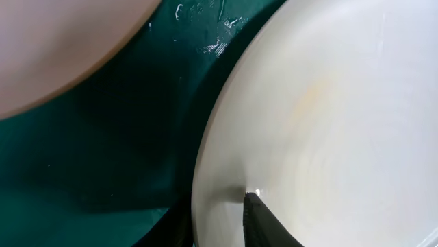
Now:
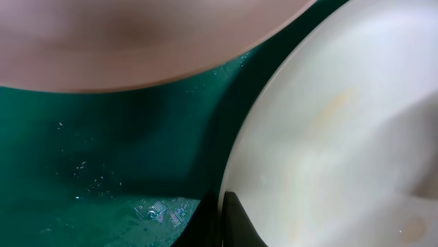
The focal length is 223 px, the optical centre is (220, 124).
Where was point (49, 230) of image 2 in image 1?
out of view
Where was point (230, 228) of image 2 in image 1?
on the gripper
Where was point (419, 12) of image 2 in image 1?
out of view
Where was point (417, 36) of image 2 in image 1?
out of view
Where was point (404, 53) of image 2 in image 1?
out of view
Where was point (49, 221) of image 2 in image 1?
out of view
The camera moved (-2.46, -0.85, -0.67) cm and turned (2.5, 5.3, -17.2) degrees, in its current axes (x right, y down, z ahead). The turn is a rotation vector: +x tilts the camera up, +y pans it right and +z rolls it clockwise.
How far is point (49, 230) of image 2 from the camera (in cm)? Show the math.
Match in image 1: out of view, so can't triangulate
Depth ≈ 9.3 cm
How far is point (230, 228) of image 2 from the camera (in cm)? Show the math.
Match in image 1: it moves with the camera, so can't triangulate
Depth ≈ 6.4 cm
